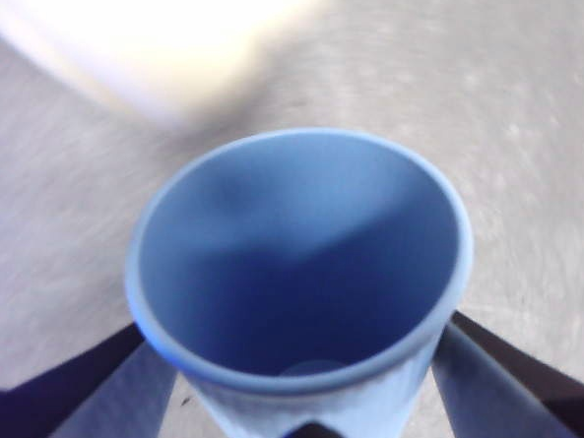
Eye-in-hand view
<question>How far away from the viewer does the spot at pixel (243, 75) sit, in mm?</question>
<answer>About 242 mm</answer>
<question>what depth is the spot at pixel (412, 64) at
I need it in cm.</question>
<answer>About 32.5 cm</answer>
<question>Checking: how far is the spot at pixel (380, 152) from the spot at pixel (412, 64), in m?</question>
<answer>About 0.243 m</answer>
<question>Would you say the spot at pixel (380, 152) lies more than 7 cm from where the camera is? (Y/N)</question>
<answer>Y</answer>
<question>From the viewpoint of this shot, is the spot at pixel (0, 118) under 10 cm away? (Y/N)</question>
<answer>N</answer>
